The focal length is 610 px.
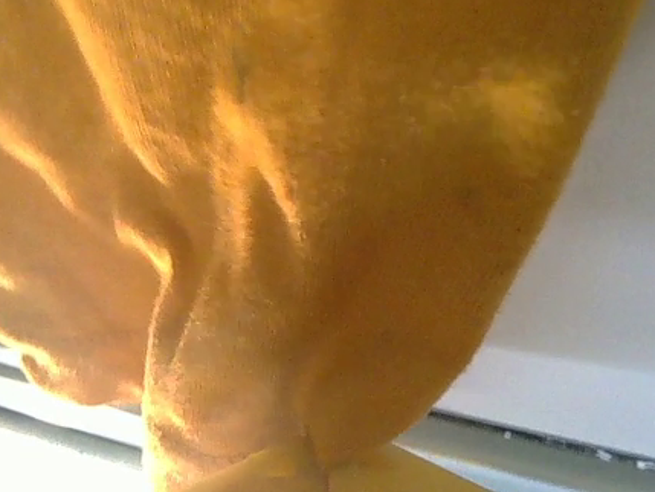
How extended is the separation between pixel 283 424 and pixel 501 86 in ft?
0.200

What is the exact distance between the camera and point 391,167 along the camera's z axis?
0.242 feet

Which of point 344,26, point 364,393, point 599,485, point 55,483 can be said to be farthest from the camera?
point 55,483

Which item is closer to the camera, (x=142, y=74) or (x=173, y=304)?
(x=142, y=74)

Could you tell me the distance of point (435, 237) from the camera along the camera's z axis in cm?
7.8

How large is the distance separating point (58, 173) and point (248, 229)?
35 millimetres

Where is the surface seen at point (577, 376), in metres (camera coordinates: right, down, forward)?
(0.042, 0.022, 0.102)

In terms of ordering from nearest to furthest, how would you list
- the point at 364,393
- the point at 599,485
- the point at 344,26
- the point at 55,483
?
the point at 344,26
the point at 364,393
the point at 599,485
the point at 55,483

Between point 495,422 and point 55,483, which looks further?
point 55,483

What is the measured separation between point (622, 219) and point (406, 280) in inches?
1.14

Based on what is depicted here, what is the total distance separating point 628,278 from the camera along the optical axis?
85 millimetres

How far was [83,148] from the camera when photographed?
0.091 metres

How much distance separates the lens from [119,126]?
0.084m

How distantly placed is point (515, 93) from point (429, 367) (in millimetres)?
40

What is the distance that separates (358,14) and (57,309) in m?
0.083

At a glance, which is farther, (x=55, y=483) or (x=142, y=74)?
(x=55, y=483)

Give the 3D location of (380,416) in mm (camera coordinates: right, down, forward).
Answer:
(8, 25, 89)

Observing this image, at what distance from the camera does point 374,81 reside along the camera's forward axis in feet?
0.224

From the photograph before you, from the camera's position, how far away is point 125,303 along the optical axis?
0.364 ft

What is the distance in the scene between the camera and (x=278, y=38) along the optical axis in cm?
6.7

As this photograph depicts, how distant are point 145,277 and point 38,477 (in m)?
0.175

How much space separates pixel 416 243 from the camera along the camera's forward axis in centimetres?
7.9

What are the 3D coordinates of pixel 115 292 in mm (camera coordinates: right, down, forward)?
(-39, 9, 110)
